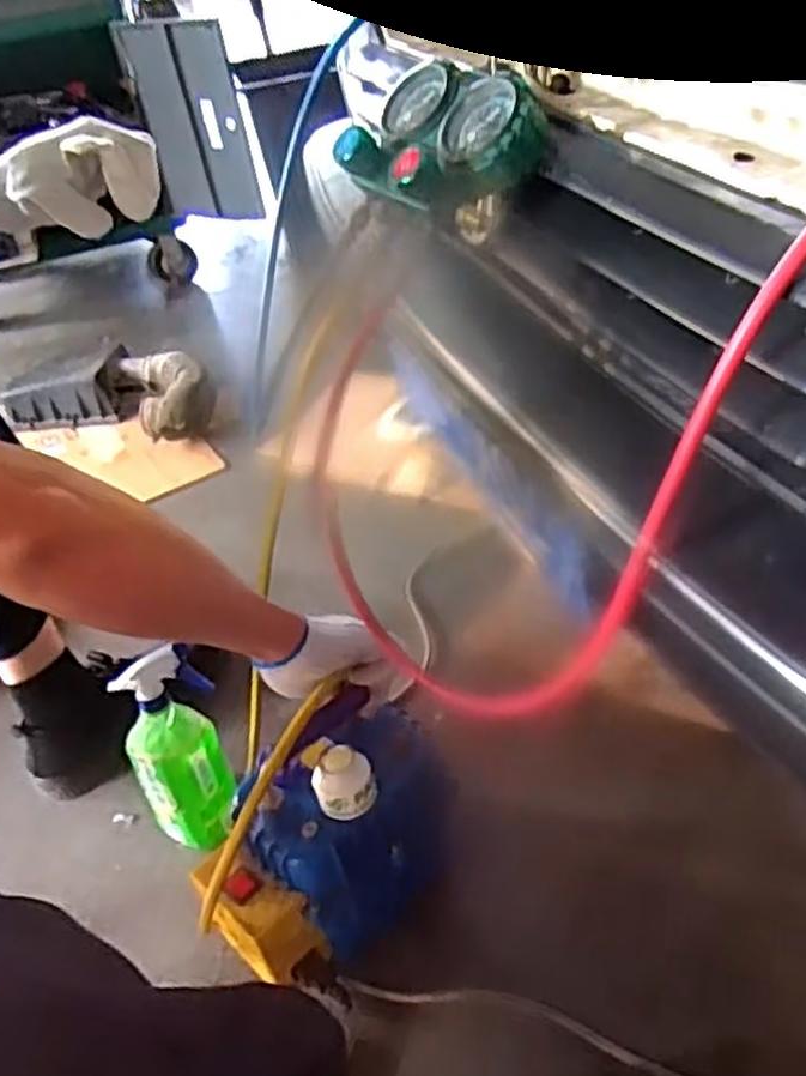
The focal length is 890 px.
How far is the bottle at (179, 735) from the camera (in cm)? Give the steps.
Edge pixels: (135, 660), (218, 846)
Physical span ~ 23.3 cm
Apparent span = sqrt((218 - 135)**2 + (846 - 660)**2) = 204 px
Depth = focal length * physical span / apparent span = 890 * 23.3 / 204 = 101.7 cm
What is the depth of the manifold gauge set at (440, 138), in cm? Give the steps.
Edge pixels: (506, 70), (401, 206)
Physical span ~ 13.7 cm
Apparent span = sqrt((506 - 401)**2 + (206 - 70)**2) = 172 px
Depth = focal length * physical span / apparent span = 890 * 13.7 / 172 = 70.9 cm
